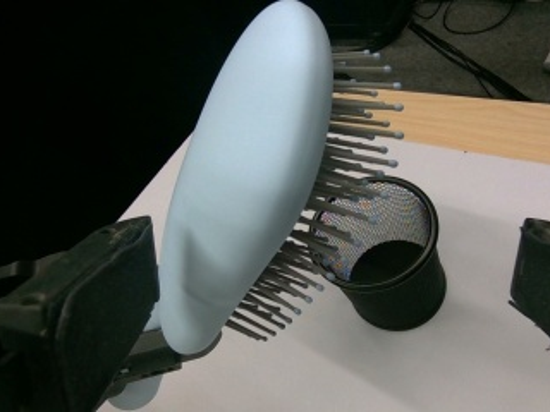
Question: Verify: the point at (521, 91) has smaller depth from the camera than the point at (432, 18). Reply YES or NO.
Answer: YES

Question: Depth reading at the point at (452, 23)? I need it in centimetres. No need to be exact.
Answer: 148

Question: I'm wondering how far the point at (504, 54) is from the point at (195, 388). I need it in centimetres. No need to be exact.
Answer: 147

